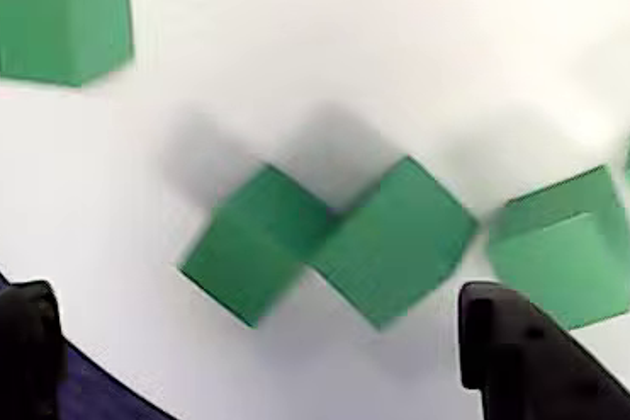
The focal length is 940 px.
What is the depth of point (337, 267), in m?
0.181
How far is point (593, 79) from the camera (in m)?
0.175
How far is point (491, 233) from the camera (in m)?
0.181
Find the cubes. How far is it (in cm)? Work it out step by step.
Position in the image: (394, 240)
Edges: (356, 206), (438, 285)
Size in the image = √((438 − 356)² + (285 − 206)²) = 114 px
Actual size ≈ 2.3 cm
Depth = focal length × actual size ÷ size in the image = 940 × 2.3 ÷ 114 = 19.0 cm
